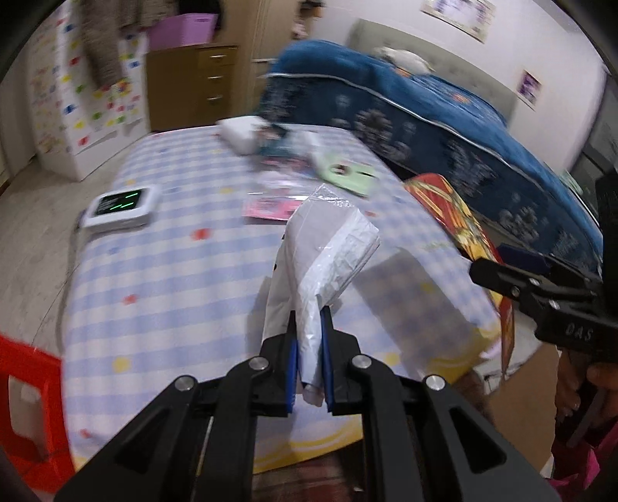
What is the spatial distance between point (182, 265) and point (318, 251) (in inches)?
5.17

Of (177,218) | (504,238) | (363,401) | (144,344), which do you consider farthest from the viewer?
(504,238)

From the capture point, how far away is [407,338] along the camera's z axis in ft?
0.599

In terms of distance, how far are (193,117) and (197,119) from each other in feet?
0.116

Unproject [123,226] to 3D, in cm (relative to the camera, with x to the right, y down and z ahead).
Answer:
(-19.0, -3.6, 18.9)

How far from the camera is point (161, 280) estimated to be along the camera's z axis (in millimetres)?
172

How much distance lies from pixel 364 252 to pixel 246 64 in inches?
64.63

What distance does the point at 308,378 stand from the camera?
0.086m

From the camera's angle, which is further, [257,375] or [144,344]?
[144,344]

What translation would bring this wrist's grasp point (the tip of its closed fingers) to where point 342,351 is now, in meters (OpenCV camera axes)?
(0.013, -0.001, -0.046)

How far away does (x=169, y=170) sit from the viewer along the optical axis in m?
0.267

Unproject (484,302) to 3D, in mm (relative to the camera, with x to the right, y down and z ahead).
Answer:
(211, 50, 226)

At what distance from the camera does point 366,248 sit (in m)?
0.133

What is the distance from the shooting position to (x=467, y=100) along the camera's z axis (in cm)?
136.2

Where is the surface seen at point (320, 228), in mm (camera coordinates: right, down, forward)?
(7, -18, 129)

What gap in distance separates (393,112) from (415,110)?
56 millimetres

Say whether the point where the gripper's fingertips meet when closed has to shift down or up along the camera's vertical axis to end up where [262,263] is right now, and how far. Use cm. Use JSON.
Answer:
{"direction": "up", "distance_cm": 3.3}

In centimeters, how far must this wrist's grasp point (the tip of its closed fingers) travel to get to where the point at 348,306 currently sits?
7.1

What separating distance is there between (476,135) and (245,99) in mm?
1443

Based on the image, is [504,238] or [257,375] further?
[504,238]

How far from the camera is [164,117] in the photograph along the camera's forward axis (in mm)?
1105

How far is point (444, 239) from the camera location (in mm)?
284

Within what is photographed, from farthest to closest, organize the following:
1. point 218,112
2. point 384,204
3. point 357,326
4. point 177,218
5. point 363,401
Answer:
point 218,112 > point 384,204 > point 177,218 > point 357,326 > point 363,401

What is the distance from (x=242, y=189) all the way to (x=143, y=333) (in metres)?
0.191

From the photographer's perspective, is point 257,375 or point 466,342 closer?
point 257,375

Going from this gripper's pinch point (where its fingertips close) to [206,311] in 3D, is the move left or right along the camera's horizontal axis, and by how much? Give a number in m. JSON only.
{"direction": "left", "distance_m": 0.076}

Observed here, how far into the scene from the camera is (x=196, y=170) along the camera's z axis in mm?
275
